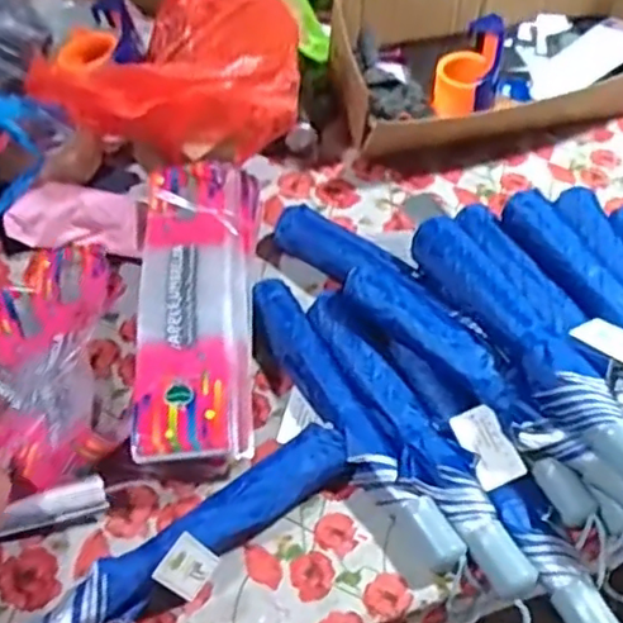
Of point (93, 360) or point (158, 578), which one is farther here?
point (93, 360)

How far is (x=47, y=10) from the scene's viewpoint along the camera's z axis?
3.265ft

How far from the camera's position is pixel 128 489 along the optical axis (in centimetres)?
65.3

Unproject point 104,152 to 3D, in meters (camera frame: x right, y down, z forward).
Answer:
(-0.233, -0.176, 0.898)

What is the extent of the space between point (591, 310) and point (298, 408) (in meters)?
0.285

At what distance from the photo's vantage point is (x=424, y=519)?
0.600 m

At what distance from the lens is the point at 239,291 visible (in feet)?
2.417

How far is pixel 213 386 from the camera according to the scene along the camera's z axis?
649 mm

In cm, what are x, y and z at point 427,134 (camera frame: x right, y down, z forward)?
(13.6, -20.1, 89.3)

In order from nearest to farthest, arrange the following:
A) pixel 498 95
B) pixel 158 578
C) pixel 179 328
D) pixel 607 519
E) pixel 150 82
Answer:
pixel 158 578
pixel 607 519
pixel 179 328
pixel 150 82
pixel 498 95

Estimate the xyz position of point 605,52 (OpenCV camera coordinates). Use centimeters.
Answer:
(39.7, -34.3, 103.2)

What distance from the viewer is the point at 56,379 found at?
71.6cm

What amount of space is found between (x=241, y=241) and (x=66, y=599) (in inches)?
15.06

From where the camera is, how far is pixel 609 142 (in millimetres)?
972

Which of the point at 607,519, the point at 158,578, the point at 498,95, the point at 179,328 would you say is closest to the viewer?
the point at 158,578

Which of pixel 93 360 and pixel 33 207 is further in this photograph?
pixel 33 207

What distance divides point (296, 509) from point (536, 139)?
0.598m

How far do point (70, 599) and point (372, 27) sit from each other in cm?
74.7

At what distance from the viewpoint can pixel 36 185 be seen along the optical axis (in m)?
0.842

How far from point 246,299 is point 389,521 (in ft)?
0.841

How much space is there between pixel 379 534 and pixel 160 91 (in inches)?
19.32

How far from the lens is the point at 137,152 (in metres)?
0.881

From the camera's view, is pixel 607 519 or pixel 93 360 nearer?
pixel 607 519
